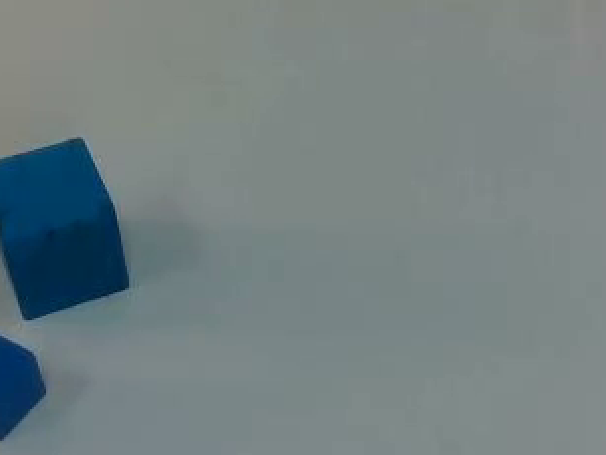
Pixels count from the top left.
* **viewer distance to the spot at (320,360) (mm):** 500
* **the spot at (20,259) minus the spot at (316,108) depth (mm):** -127
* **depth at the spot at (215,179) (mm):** 581
